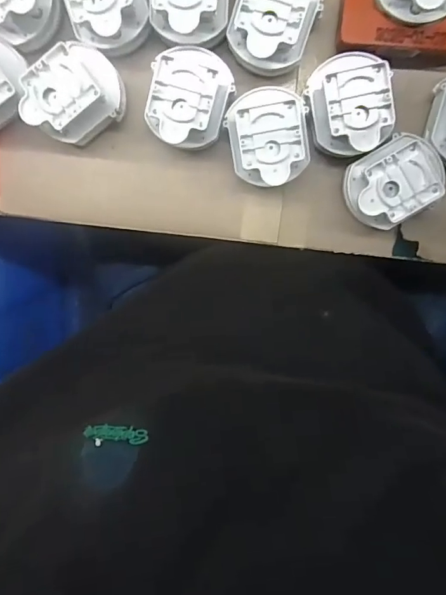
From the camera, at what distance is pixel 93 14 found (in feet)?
0.977

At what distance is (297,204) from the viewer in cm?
36.2

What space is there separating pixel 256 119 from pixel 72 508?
0.255 m

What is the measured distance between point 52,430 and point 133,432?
0.123ft

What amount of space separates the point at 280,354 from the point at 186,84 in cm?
19.4

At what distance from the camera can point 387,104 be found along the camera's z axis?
30.0 cm

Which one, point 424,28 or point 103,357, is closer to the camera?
point 103,357

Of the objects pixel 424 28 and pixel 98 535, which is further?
pixel 424 28

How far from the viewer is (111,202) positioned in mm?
373

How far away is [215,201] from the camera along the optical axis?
0.369 metres

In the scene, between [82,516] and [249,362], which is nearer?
[82,516]

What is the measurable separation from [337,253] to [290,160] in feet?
0.318

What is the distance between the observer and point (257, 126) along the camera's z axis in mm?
307

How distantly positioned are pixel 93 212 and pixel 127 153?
5.7cm

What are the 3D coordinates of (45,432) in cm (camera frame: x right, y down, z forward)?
(-8.2, 6.2, 21.0)

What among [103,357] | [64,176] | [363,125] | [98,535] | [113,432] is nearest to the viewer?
[98,535]

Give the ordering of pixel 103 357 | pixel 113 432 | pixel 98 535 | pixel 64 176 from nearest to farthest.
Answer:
pixel 98 535 < pixel 113 432 < pixel 103 357 < pixel 64 176

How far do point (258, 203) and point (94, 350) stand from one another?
0.580ft

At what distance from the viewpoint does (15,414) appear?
0.224 m

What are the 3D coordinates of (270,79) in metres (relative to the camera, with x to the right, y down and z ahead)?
(0.038, -0.173, 0.346)

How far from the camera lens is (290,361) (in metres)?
0.277

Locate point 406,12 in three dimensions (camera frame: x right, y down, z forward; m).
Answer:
(0.127, -0.196, 0.299)

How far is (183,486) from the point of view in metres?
0.193
